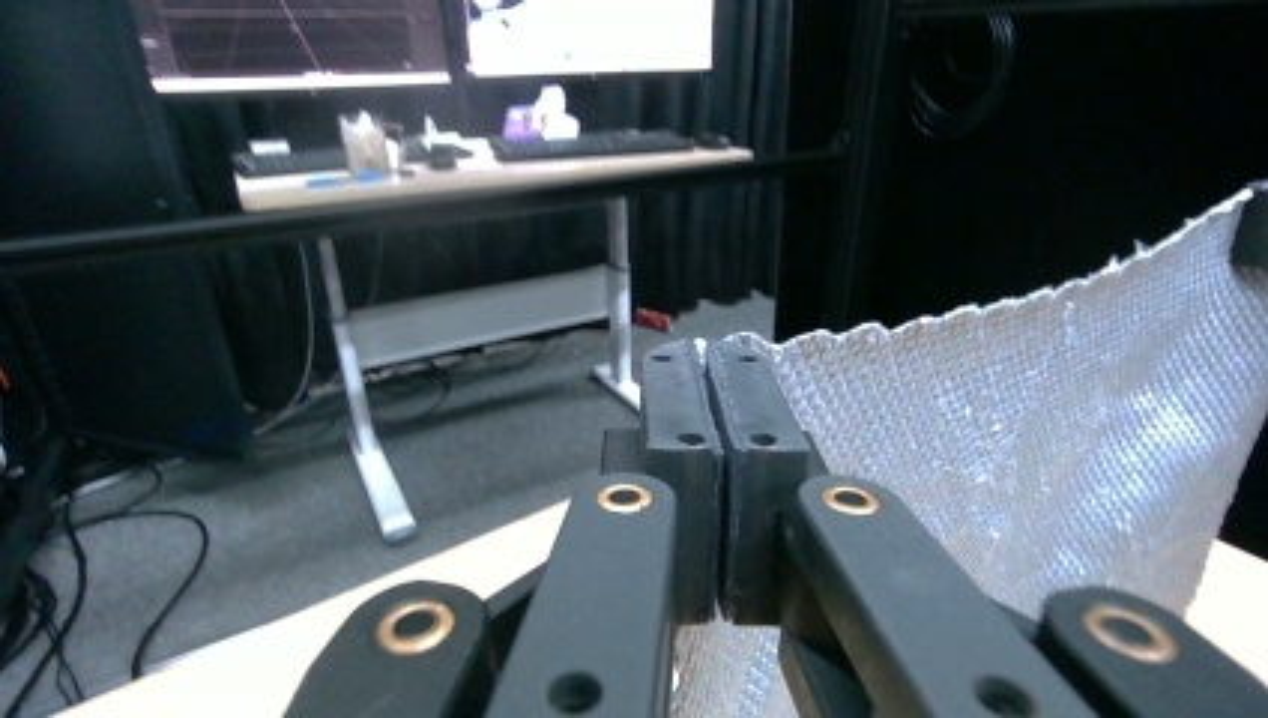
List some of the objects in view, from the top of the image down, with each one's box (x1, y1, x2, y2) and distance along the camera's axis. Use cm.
- computer monitor: [132, 0, 452, 96]; 119.5 cm
- computer monitor: [464, 0, 715, 78]; 138.2 cm
- black curtain: [167, 0, 792, 407]; 249.6 cm
- black coiled cable: [906, 15, 1017, 141]; 111.7 cm
- black keyboard: [487, 132, 694, 162]; 139.2 cm
- white desk: [236, 141, 751, 541]; 155.2 cm
- black keyboard: [233, 141, 473, 177]; 126.0 cm
- white desk: [66, 503, 1268, 718]; 36.8 cm

